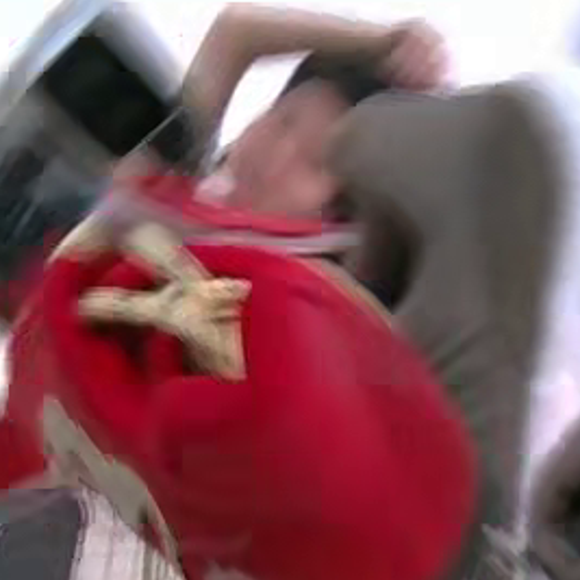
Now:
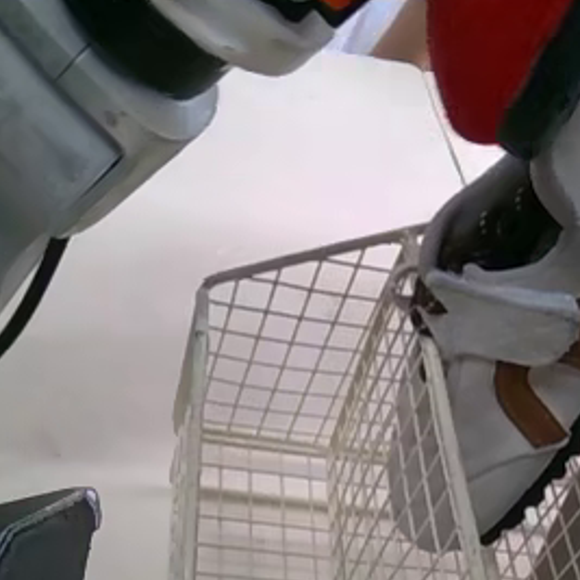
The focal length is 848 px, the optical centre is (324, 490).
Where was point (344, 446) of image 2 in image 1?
out of view
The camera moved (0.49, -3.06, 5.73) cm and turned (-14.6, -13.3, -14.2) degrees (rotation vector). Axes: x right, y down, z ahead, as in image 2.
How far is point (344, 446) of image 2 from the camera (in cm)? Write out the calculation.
In image 1: out of view, so can't triangulate
Depth ≈ 39.6 cm
